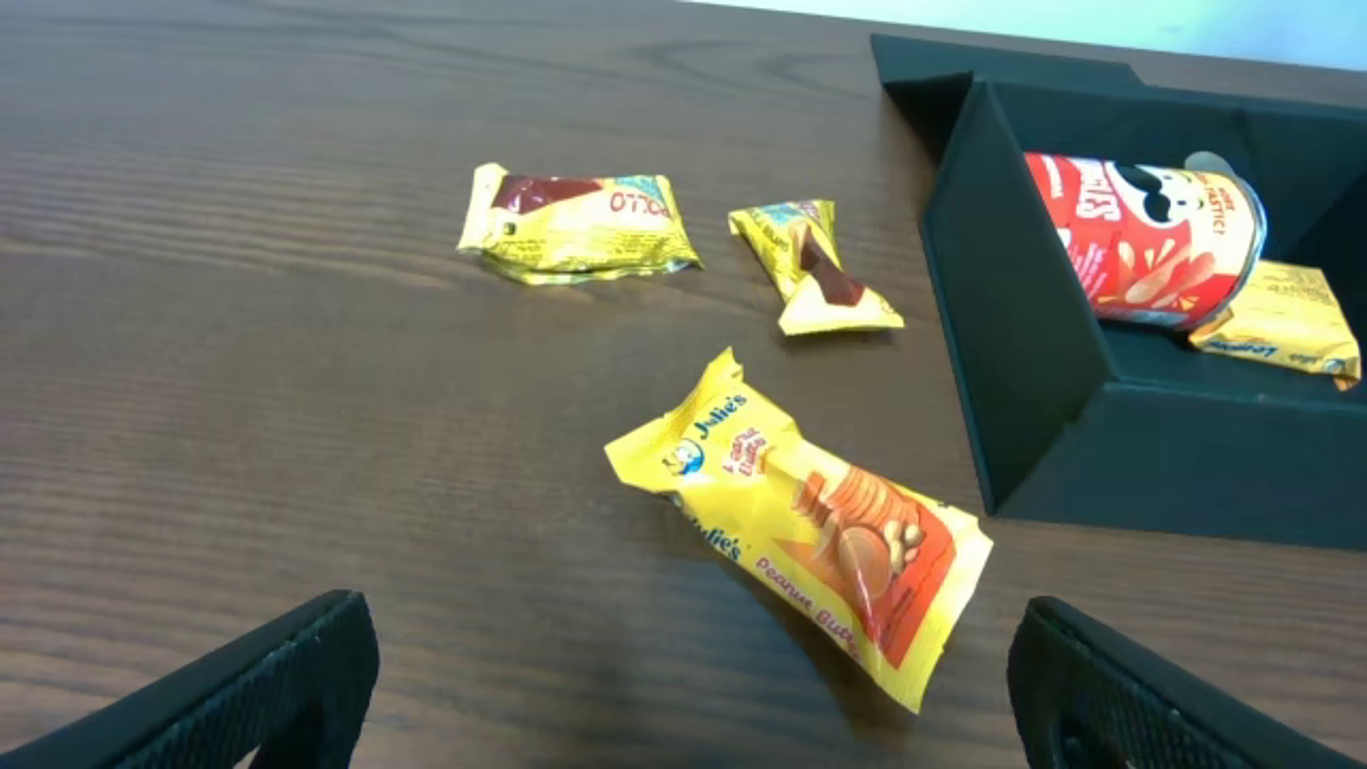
Prompt: In pixel coordinates, is x of the can at x=1160, y=227 minus x of the yellow Apollo cake packet at x=562, y=231 negative or positive?
Response: Positive

Prompt: To increase the gap between the can at x=1160, y=227 and the yellow Apollo cake packet at x=562, y=231 by moving only the can at x=1160, y=227, do I sweep it left or right in the image?
Response: Right

Prompt: Turning the picture 90 degrees clockwise into portrait, which half would hold the box at x=1141, y=434, the bottom or top?
Response: Bottom

